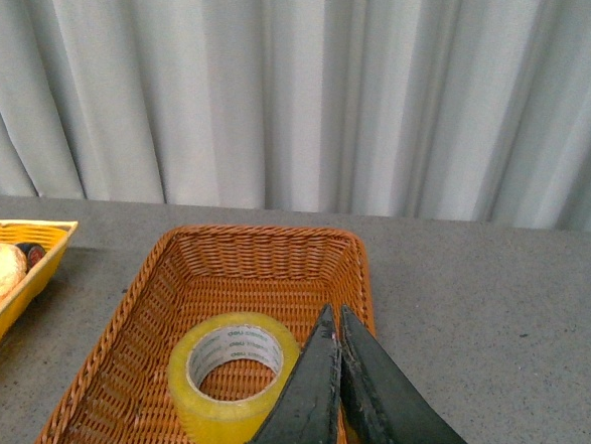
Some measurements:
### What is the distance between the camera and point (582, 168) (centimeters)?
roughly 59.0 cm

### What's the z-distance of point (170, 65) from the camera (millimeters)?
roughly 565 mm

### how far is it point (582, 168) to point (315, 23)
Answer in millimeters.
roughly 442 mm

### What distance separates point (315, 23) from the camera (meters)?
roughly 0.510 m

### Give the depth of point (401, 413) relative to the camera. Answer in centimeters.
roughly 6.5 cm

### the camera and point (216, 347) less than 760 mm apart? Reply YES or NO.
YES

